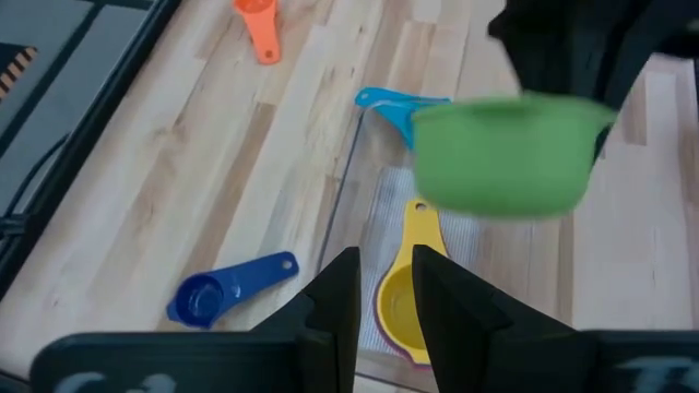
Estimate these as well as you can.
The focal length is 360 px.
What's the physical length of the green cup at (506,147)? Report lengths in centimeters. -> 6.2 cm.
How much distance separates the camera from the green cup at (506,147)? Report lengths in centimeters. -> 12.0 cm.
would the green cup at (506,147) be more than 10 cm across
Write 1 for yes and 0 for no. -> 0
